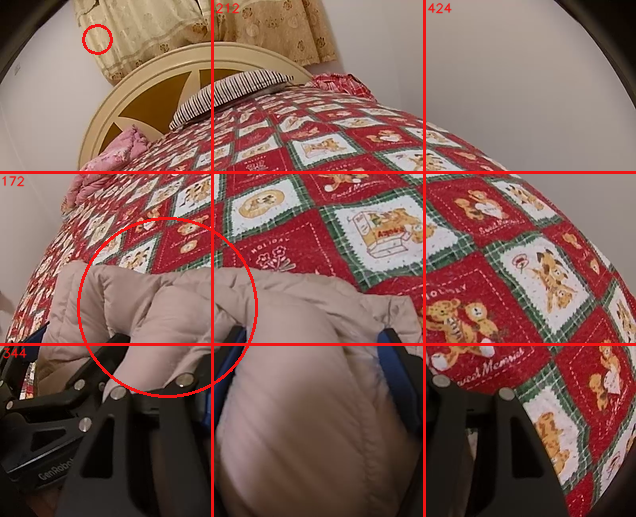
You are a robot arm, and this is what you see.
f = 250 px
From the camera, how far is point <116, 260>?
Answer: Maybe 267 mm.
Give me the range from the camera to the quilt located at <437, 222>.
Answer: Looks like 169 mm.
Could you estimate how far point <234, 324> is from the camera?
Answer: Looks like 103 mm.
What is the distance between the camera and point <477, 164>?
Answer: About 239 mm.
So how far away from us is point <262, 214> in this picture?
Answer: 226 mm.
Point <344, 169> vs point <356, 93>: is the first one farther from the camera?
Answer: no
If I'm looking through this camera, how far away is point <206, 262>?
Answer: Approximately 209 mm.
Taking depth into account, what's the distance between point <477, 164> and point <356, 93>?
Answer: ~1100 mm
